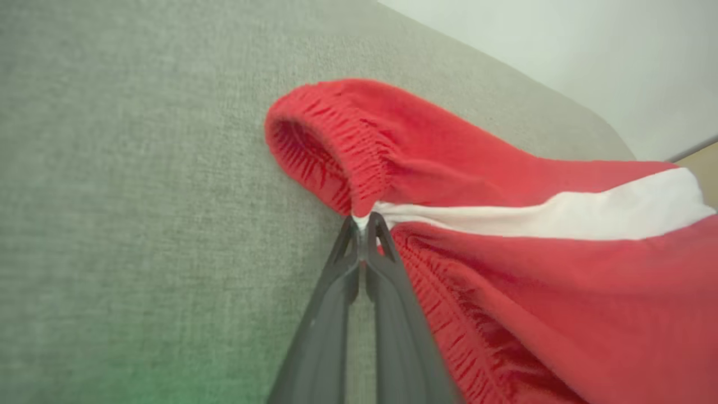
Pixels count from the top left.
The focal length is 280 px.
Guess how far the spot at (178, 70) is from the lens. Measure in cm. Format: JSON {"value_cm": 11.3}
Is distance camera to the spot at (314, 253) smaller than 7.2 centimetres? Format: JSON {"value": false}
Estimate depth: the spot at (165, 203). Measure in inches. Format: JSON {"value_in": 3.6}
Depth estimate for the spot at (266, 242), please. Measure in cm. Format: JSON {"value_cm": 10.0}
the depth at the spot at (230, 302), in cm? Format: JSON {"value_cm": 8.8}
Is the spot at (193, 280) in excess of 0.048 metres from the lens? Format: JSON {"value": true}
